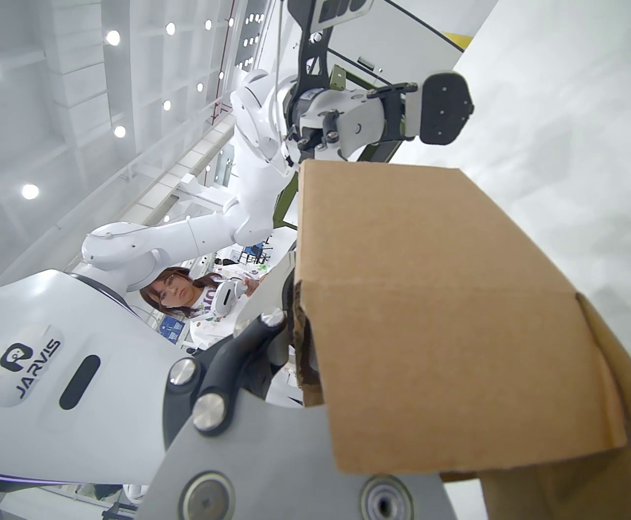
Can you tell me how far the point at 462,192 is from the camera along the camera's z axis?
103 mm

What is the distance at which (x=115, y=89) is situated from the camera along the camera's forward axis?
3616 millimetres

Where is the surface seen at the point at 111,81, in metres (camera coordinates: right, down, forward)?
(-3.490, -3.026, 3.530)

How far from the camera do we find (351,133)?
21.0 cm

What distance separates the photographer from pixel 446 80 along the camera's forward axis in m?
0.173

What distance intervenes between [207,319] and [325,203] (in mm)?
1066

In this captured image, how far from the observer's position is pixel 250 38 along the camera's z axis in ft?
15.510

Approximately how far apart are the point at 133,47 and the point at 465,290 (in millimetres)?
5652

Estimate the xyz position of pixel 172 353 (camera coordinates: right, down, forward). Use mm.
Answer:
(-259, 168, 427)

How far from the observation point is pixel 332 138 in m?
0.190

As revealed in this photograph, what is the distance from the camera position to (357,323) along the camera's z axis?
60 millimetres

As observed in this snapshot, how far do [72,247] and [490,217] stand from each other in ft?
18.705

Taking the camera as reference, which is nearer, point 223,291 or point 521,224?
point 521,224

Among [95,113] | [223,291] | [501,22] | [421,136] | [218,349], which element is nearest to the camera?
[218,349]

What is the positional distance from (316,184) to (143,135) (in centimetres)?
597.1

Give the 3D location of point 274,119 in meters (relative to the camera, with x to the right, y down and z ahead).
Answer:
(-0.048, -0.167, 0.267)

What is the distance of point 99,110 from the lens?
3504 mm

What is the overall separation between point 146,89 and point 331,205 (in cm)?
580.8

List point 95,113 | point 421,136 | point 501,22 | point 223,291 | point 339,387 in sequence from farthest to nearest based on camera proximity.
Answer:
point 95,113, point 223,291, point 501,22, point 421,136, point 339,387

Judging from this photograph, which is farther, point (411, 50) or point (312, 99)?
point (411, 50)

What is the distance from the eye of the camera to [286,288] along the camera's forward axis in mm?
96

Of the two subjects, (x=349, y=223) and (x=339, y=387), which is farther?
(x=349, y=223)

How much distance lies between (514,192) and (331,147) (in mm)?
206
